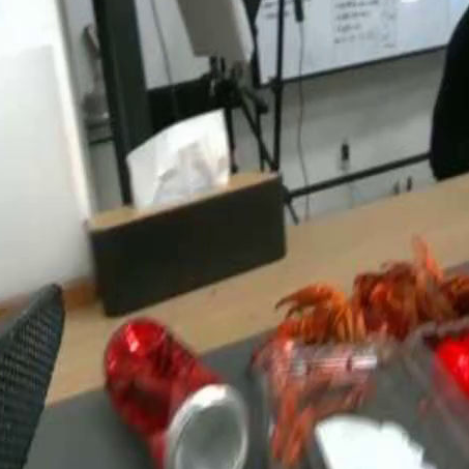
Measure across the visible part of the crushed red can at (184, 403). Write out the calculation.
Physical span ≈ 6.4 cm
Opposite edges: (137, 434), (220, 380)
Span in the image = √((220 - 137)² + (434 - 380)²) = 99 px
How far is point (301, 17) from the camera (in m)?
2.542
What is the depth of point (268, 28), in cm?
252.3
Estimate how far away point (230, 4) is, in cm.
113.8
